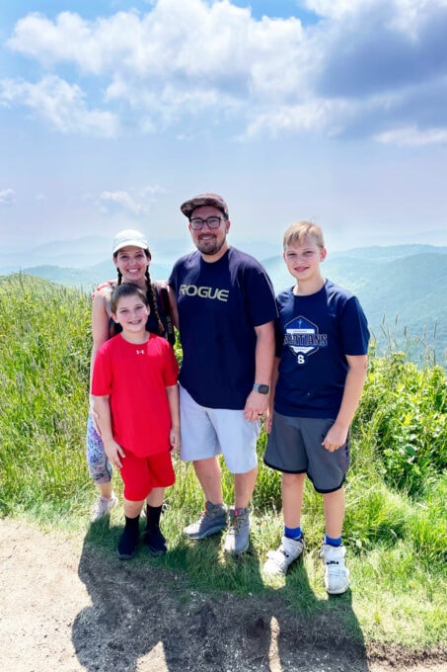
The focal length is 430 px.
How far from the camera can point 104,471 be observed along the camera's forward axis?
339 centimetres

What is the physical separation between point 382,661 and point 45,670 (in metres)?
1.95

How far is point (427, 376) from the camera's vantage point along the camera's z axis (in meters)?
5.14

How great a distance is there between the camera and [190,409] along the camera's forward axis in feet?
10.2

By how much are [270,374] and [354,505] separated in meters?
1.44

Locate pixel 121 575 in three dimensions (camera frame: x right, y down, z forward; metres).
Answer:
(-0.71, 1.67, 3.03)

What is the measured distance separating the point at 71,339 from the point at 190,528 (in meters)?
3.46

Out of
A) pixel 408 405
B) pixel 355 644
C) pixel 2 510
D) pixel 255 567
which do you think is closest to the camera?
pixel 355 644

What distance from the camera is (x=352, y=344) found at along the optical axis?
2463 mm

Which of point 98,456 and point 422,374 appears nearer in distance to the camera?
point 98,456

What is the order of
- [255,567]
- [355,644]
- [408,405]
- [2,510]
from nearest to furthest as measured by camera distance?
[355,644] → [255,567] → [2,510] → [408,405]

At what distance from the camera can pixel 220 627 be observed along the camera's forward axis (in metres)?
2.67

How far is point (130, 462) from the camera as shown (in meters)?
2.95

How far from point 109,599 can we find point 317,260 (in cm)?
257

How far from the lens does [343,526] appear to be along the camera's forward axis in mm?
3354

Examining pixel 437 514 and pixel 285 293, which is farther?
pixel 437 514

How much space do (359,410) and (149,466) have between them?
2.64 metres

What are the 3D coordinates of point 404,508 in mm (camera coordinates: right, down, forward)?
(1470, 1402, 3533)

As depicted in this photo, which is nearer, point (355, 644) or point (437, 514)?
point (355, 644)

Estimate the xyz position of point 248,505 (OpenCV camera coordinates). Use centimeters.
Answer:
(20, 139, 357)

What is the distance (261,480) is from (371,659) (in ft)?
4.82

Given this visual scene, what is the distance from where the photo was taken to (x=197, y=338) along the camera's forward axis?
289 cm

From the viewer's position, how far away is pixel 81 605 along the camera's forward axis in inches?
112
